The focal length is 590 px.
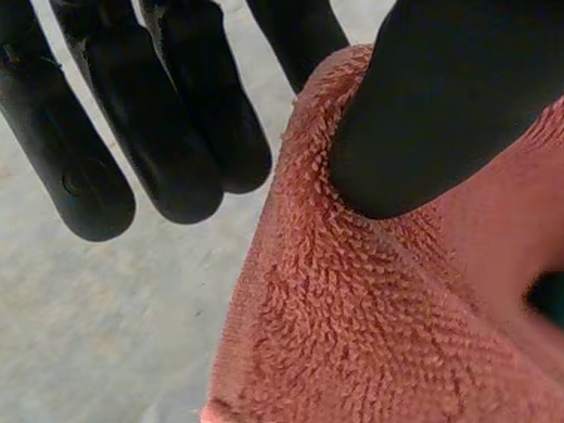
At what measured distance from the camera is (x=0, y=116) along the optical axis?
648 millimetres

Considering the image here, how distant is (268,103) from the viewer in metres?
0.74

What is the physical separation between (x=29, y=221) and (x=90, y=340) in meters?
0.16

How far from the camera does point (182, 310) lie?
2.325 ft

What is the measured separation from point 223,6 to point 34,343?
46.3cm

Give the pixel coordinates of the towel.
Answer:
(417, 359)

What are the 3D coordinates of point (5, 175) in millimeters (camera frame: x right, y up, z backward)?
(-315, 42, -650)

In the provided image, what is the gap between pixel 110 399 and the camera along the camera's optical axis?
0.69 metres

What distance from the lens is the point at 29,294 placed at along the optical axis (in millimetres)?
659

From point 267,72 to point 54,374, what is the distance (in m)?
0.45

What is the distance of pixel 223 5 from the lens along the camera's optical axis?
2.367ft

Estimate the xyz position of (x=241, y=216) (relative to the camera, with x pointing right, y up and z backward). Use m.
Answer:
(-0.051, -0.007, -0.728)

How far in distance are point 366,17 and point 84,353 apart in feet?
1.81

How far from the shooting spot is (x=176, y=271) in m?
0.71

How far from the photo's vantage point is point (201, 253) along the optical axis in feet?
2.34
